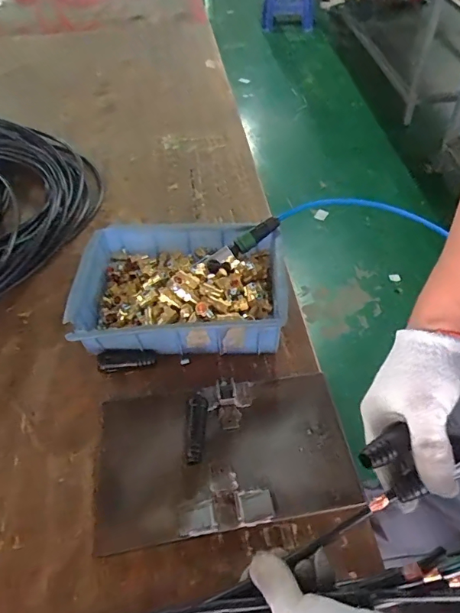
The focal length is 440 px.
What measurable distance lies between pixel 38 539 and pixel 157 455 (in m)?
0.16

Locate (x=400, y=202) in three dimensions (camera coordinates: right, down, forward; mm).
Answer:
(789, -484, 2024)

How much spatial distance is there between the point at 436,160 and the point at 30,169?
1.85 meters

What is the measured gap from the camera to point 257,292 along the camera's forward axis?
617mm

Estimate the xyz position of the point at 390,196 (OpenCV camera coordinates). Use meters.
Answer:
(0.758, -0.517, 2.057)

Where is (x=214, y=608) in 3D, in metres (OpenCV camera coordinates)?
(-0.013, 0.257, 0.371)

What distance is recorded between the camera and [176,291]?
0.60 m

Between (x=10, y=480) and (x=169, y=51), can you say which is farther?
(x=169, y=51)

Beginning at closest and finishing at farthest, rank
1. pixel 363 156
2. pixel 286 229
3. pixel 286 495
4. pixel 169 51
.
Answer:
1. pixel 286 495
2. pixel 169 51
3. pixel 286 229
4. pixel 363 156

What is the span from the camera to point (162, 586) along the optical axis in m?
0.45

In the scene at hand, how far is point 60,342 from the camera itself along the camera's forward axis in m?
0.67

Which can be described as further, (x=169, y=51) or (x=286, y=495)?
(x=169, y=51)

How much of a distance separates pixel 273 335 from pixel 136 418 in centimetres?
21.0

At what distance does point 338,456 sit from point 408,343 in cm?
19.6

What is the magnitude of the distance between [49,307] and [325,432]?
1.537 feet

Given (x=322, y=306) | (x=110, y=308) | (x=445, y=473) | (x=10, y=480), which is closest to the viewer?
(x=445, y=473)

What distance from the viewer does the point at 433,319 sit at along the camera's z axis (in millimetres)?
384

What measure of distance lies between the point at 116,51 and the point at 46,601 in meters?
1.48

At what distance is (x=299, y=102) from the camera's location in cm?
256.8

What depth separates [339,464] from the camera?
0.51 m

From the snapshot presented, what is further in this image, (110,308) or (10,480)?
(110,308)

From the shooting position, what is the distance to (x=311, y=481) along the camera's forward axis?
50.1 cm

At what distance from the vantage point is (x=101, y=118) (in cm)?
112.9
